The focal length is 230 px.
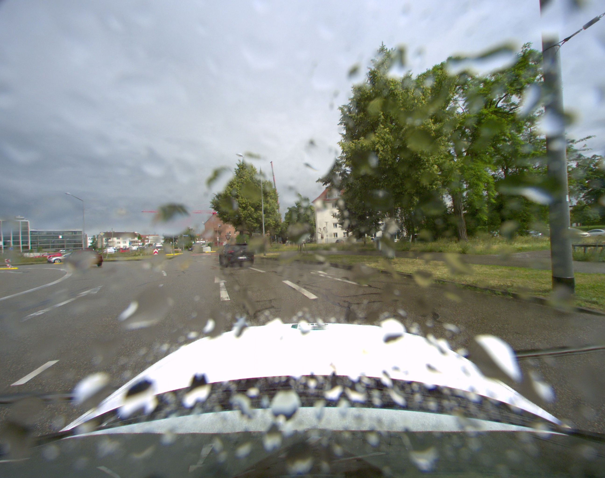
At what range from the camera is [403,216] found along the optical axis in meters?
28.4

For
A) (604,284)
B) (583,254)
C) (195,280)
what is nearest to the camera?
(604,284)

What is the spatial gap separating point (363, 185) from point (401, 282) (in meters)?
7.58

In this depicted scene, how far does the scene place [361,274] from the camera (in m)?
9.69

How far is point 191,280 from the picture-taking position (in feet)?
32.1

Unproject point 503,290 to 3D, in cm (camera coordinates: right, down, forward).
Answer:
(489, 130, 561)

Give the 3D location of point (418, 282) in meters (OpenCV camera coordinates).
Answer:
(3.67, 1.47, 7.42)

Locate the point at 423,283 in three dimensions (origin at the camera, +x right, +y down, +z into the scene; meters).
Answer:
(3.71, 1.46, 7.23)

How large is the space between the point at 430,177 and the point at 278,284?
25.2 ft

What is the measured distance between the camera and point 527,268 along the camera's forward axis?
334 inches

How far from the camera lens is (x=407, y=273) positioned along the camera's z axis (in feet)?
28.6

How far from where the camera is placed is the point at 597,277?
643 cm

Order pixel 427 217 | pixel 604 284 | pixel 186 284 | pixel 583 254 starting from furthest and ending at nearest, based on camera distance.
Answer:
1. pixel 427 217
2. pixel 583 254
3. pixel 186 284
4. pixel 604 284

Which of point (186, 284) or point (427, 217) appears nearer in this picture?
point (186, 284)

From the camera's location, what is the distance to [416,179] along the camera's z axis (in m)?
9.87

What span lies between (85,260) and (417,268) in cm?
2386

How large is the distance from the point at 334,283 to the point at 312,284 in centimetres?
77

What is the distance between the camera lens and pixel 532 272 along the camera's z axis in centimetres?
761

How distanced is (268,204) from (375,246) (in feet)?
43.6

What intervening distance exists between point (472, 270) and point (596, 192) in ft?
205

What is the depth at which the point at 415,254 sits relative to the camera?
1637cm

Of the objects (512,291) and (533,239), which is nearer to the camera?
(512,291)

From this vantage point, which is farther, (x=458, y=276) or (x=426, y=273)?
(x=426, y=273)
